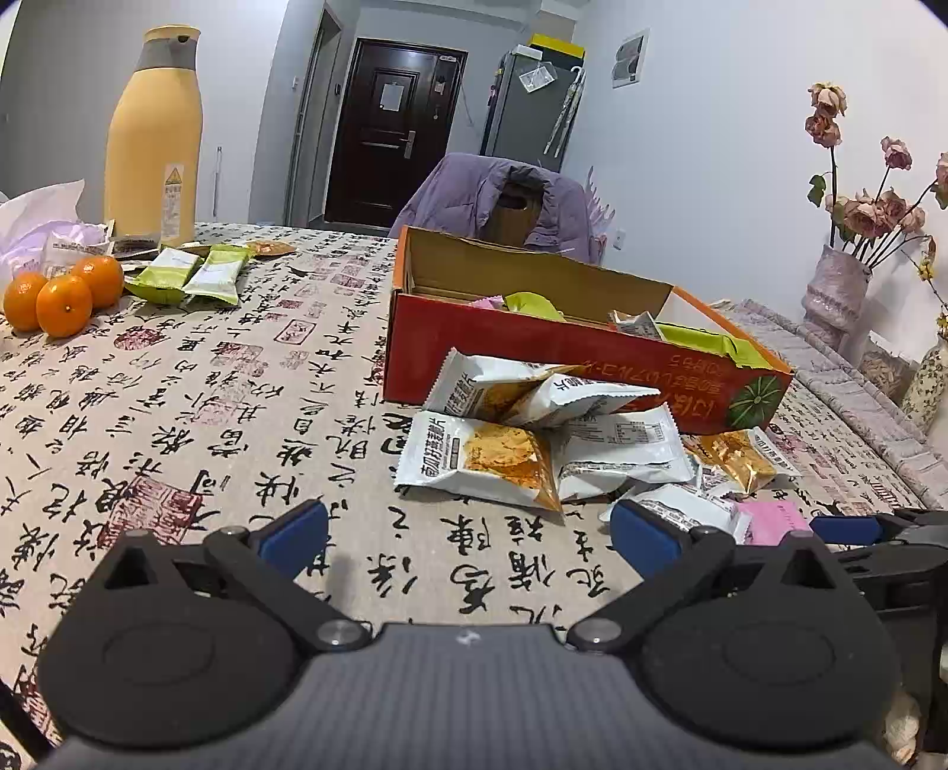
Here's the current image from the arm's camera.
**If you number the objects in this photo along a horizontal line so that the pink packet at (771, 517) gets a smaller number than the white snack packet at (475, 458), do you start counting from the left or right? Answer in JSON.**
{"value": "right"}

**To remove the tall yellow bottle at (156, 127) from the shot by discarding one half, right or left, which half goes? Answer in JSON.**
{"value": "left"}

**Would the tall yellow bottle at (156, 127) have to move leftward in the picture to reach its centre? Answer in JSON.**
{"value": "no"}

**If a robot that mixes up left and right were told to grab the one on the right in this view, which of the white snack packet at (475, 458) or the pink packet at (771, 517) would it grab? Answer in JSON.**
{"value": "the white snack packet"}

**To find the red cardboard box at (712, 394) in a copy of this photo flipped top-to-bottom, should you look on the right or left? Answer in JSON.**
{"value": "right"}

